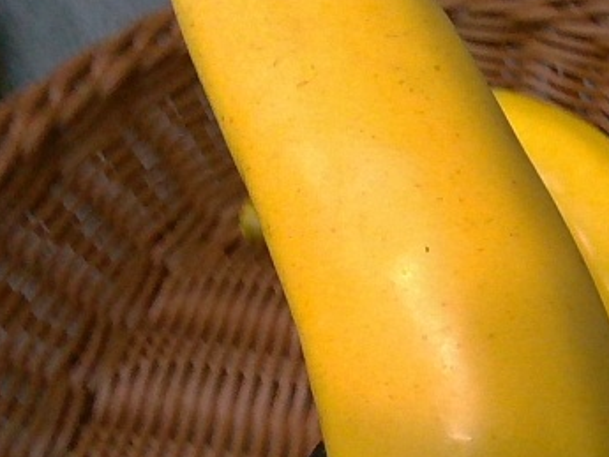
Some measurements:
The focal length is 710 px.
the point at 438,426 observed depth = 0.068 metres
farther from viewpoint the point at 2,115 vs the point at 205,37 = The point at 2,115
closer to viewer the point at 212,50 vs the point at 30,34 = The point at 212,50
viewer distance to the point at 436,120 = 0.080 metres
